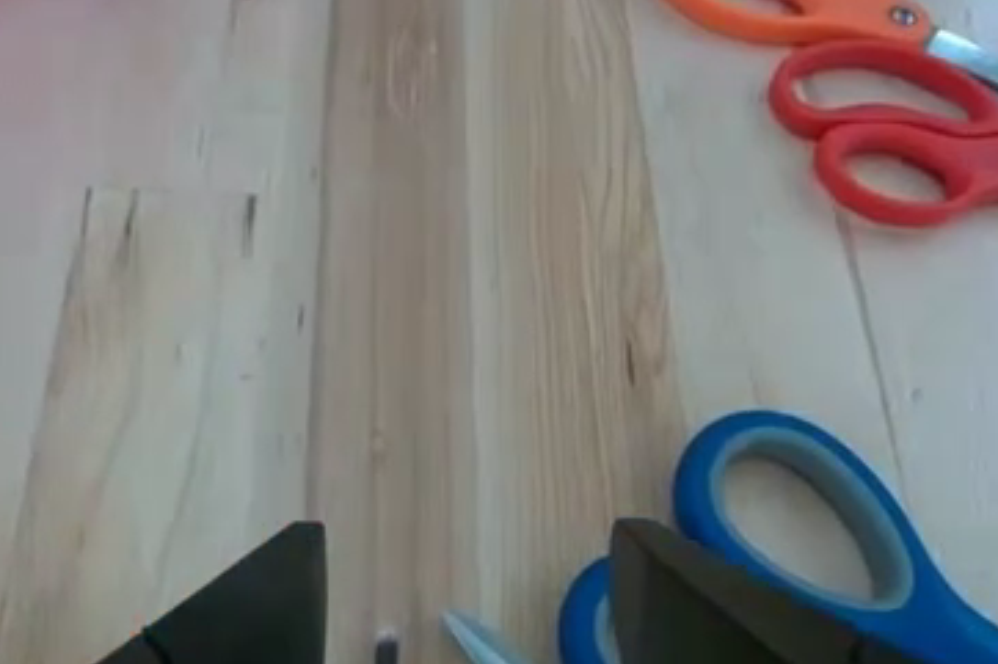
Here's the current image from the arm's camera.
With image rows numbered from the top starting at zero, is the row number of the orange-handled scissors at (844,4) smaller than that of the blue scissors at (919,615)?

yes

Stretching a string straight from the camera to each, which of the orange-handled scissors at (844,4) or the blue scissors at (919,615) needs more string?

the orange-handled scissors

